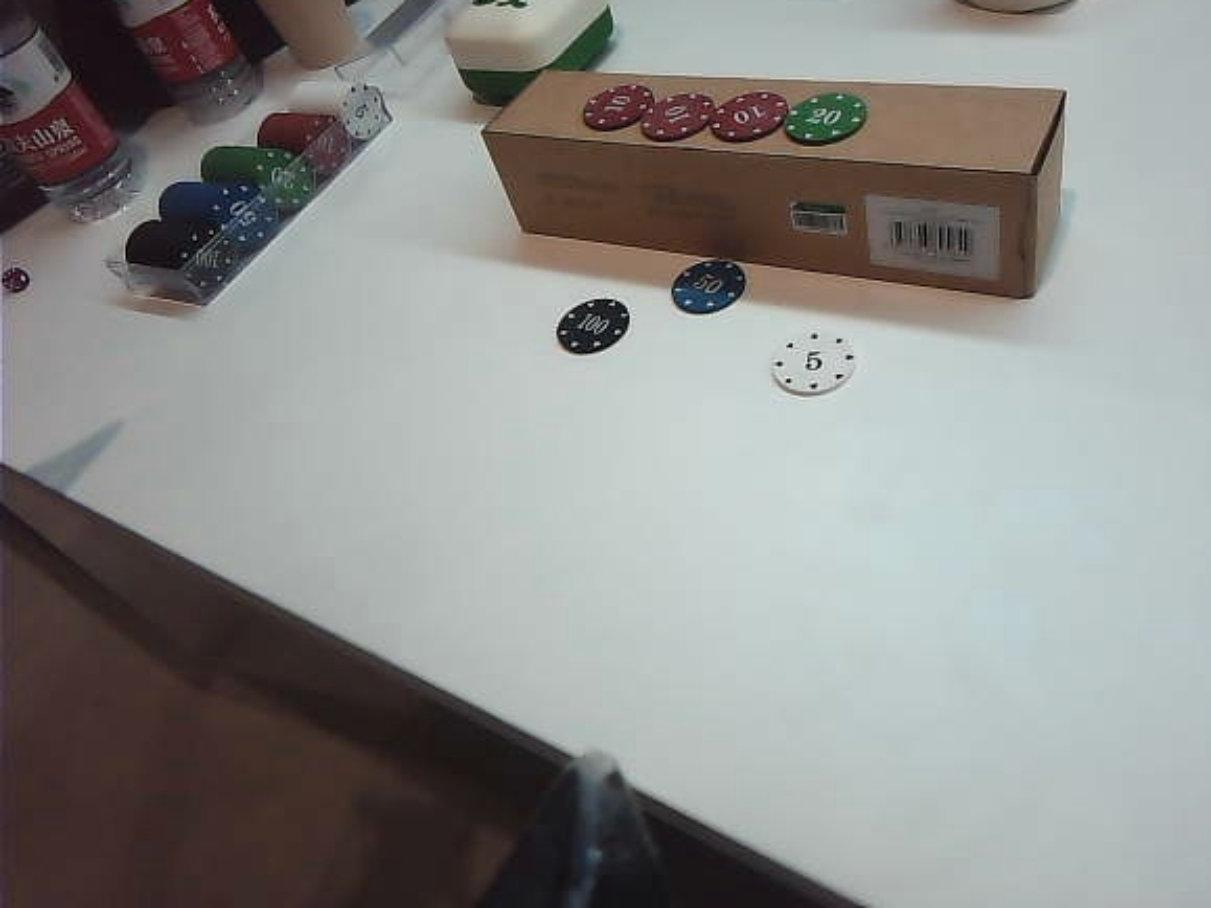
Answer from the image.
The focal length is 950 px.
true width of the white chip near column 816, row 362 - 0.037 m
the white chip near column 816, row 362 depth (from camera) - 0.435 m
